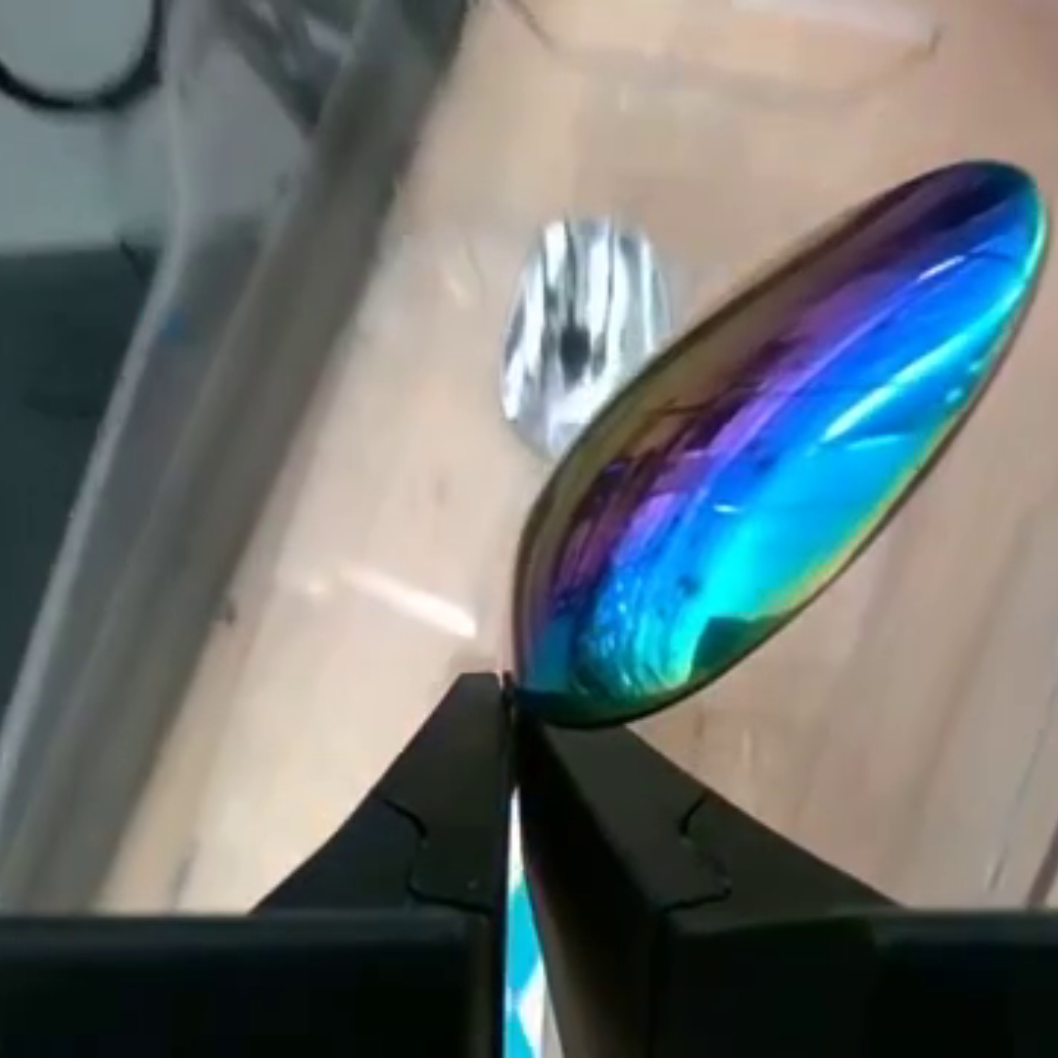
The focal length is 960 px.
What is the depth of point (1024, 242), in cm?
7.6
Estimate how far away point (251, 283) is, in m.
0.246
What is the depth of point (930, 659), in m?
0.220
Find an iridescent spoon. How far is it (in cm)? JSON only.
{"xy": [768, 445], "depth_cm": 7.9}
